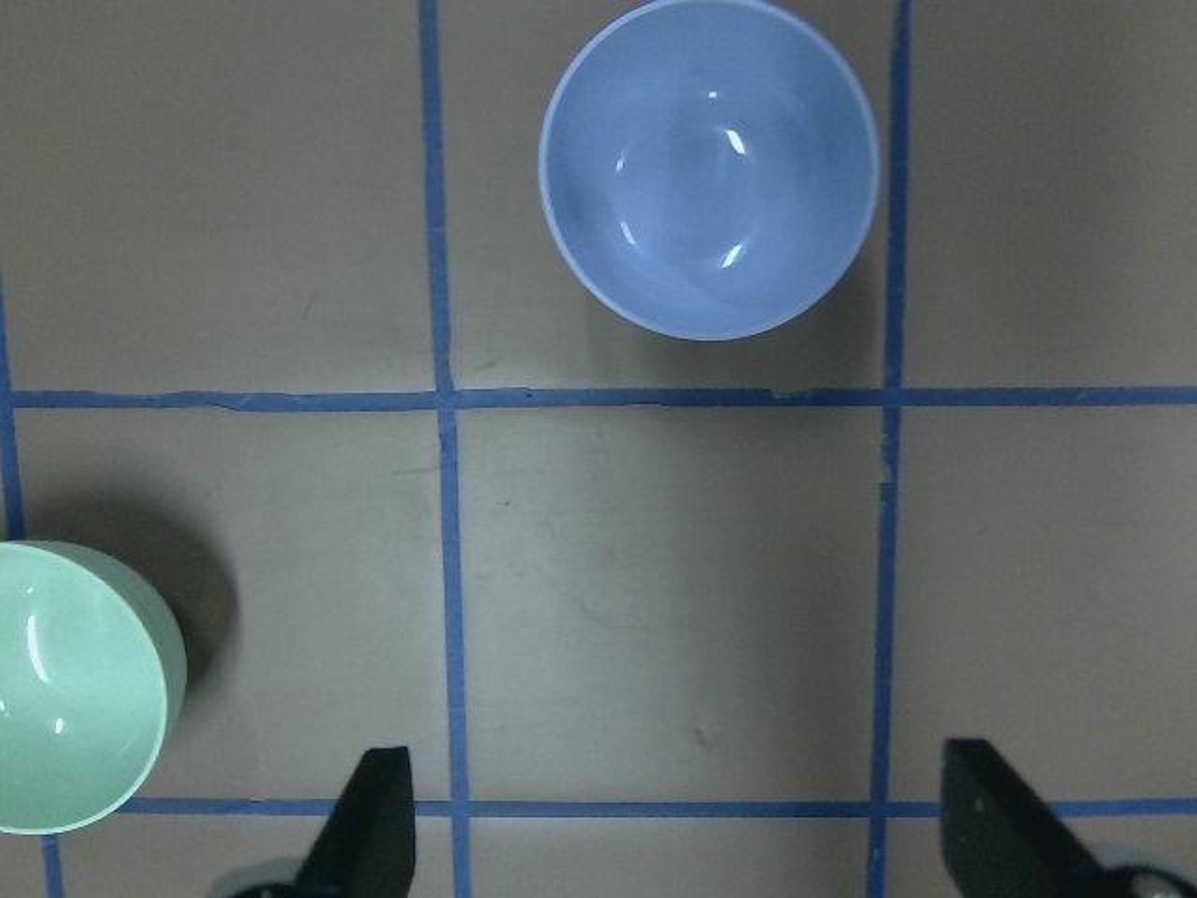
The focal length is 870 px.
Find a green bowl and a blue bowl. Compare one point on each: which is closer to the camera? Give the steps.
Green bowl: at (94, 663), depth ~ 48.8 cm
Blue bowl: at (707, 139), depth ~ 43.8 cm
Compare the depths: 43.8 < 48.8
Answer: blue bowl
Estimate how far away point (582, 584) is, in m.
0.48
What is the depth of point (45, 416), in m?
0.47
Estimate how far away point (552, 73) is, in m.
0.44
